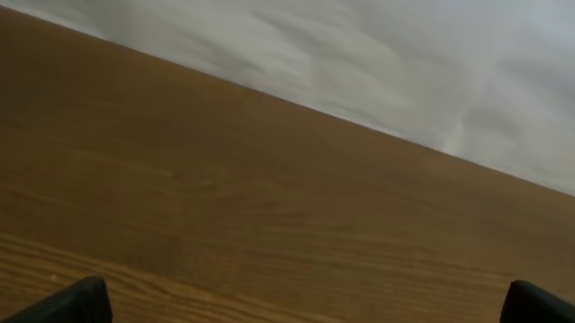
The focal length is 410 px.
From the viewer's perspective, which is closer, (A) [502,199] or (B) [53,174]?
(B) [53,174]

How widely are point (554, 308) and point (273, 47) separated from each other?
22.90 inches

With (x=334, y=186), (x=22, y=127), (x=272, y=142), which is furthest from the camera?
(x=272, y=142)

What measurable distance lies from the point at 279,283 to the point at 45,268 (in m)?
0.17

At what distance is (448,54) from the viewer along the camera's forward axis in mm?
595

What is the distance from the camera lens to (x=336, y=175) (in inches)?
19.93

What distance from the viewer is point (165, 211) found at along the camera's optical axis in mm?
362

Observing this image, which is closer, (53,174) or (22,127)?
(53,174)

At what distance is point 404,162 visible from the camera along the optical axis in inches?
23.65

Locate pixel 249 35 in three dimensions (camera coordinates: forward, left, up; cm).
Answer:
(61.0, 5.6, 18.9)

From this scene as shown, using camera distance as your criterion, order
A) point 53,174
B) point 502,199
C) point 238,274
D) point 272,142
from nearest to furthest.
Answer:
point 238,274 < point 53,174 < point 272,142 < point 502,199

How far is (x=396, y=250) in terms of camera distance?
41.6 cm

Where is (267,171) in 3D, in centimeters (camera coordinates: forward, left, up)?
(46.6, 2.2, -1.1)

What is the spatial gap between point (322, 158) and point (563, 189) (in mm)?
472

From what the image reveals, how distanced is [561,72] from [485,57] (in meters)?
0.12

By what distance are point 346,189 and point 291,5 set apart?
11.09 inches

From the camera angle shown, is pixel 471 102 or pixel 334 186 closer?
pixel 334 186

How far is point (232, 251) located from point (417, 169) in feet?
1.16

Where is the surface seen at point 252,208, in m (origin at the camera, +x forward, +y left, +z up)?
(0.402, 0.034, -0.045)

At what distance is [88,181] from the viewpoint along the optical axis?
364mm

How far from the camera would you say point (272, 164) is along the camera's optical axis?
1.586 feet

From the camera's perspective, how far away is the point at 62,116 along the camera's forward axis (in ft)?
1.42

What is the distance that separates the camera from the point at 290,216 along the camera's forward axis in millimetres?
408
